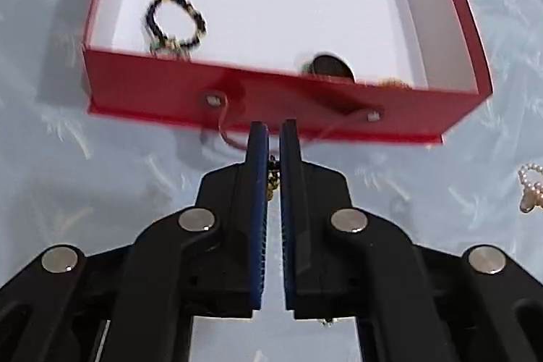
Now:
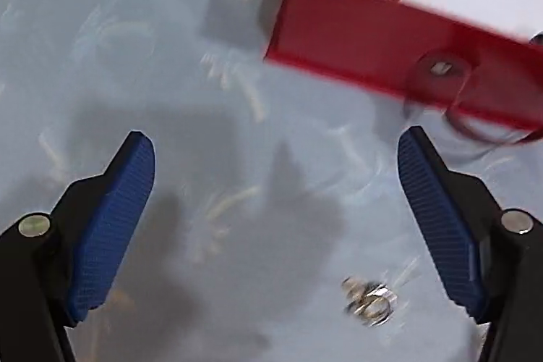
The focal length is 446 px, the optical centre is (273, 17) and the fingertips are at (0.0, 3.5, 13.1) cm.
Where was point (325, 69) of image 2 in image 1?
[134, 114]
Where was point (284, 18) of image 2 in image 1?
[92, 82]
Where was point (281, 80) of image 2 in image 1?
[101, 126]
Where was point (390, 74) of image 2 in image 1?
[185, 112]
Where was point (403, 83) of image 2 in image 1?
[194, 117]
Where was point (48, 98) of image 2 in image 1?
out of view
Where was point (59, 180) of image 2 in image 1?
out of view
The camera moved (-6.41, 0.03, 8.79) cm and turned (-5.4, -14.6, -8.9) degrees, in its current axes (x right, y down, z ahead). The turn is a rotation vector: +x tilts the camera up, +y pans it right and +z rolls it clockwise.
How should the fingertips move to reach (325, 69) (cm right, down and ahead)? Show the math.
Same point in image 1: (134, 114)
Lens distortion: too large to triangulate
Depth by eye ≈ 28.4 cm
Right of the camera = (x - centre x) · depth / focal length = (325 - 273) · 28.4 / 446 = 3.3 cm
Down from the camera = (y - centre y) · depth / focal length = (69 - 17) · 28.4 / 446 = 3.3 cm
From the fingertips = (right, down, depth) - fingertips = (3.3, 3.3, 28.4) - (0.0, 3.5, 13.1) = (3.3, -0.2, 15.3) cm
Between the fingers? no
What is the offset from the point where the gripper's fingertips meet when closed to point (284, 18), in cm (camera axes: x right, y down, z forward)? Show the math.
Same point in image 1: (92, 82)
Lens distortion: too large to triangulate
Depth by eye ≈ 25.1 cm
Right of the camera = (x - centre x) · depth / focal length = (284 - 273) · 25.1 / 446 = 0.6 cm
Down from the camera = (y - centre y) · depth / focal length = (18 - 17) · 25.1 / 446 = 0.1 cm
From the fingertips = (right, down, depth) - fingertips = (0.6, 0.1, 25.1) - (0.0, 3.5, 13.1) = (0.6, -3.4, 12.0) cm
Between the fingers? no
